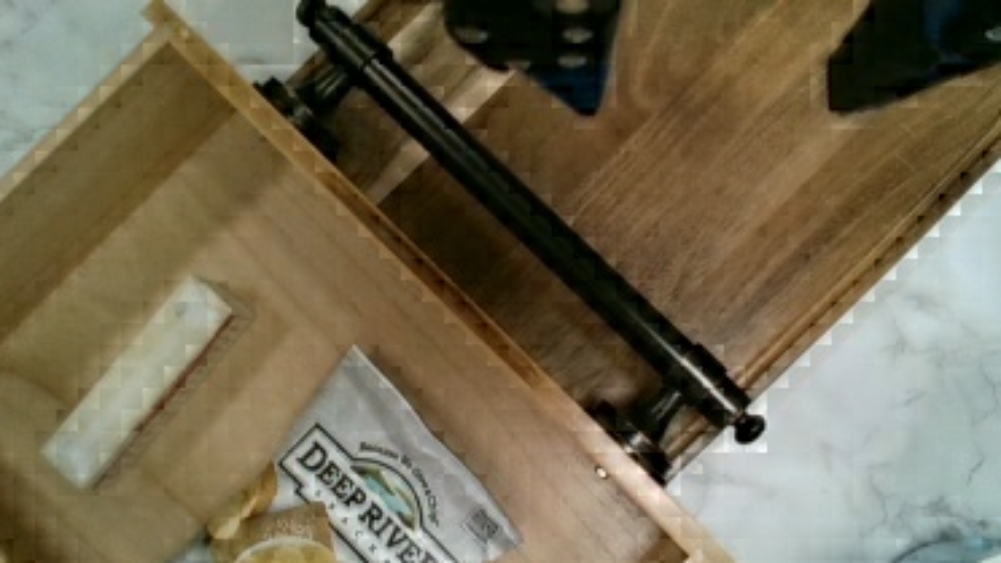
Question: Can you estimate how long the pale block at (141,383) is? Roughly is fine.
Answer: 12 centimetres

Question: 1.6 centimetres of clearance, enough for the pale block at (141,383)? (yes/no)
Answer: No

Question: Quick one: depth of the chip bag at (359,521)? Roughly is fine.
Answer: 40 centimetres

